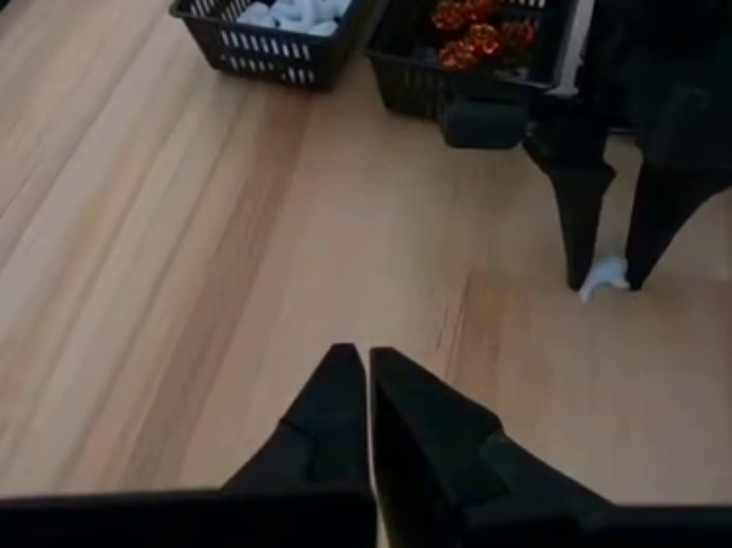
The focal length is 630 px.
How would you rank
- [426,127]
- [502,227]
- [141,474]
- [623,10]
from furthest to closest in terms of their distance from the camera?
[426,127], [502,227], [141,474], [623,10]

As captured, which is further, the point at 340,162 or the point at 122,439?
the point at 340,162

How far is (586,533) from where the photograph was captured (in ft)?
0.144

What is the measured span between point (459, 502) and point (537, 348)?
26.0 cm

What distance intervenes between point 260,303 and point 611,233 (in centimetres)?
19.4

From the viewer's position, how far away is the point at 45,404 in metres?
0.301

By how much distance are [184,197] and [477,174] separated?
17.4 cm

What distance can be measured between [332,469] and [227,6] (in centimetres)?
43.4

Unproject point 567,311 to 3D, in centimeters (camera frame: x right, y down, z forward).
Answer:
(10.1, 1.9, 32.5)

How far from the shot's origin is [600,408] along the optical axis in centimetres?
29.7

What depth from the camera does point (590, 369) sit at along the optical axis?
0.307m

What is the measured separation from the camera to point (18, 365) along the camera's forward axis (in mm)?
312

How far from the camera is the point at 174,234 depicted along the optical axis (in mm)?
356

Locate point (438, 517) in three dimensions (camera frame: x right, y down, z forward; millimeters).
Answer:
(8, 28, 73)

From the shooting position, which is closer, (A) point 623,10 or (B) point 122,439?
(A) point 623,10

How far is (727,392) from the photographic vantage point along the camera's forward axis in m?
0.300

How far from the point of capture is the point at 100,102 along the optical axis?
41.8 centimetres

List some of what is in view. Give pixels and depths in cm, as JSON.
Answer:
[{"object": "decoration", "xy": [602, 279], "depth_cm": 33.0}]
